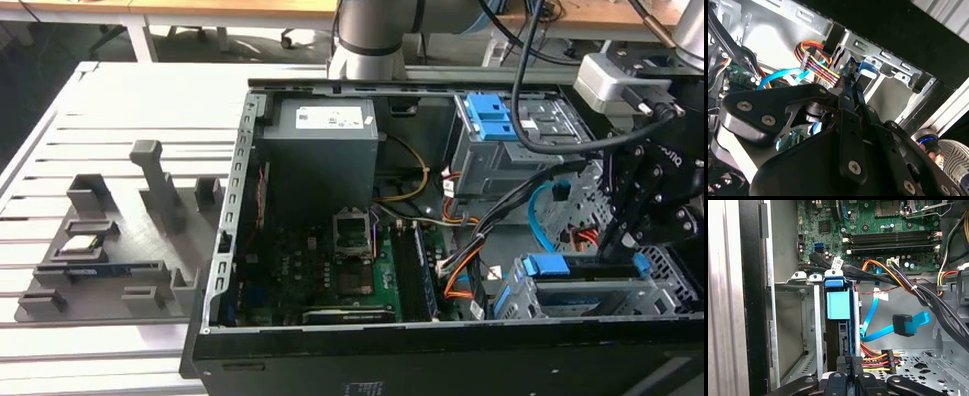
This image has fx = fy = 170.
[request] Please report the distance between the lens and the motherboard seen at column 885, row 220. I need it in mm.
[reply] 292 mm
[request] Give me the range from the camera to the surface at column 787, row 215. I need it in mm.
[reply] 261 mm
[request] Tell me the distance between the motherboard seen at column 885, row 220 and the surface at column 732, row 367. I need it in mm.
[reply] 414 mm
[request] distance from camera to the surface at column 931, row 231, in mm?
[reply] 272 mm
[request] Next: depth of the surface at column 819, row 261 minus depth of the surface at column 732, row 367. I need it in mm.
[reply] -98 mm
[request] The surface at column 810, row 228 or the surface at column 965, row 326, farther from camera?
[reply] The surface at column 810, row 228
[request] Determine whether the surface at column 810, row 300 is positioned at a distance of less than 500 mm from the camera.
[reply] Yes
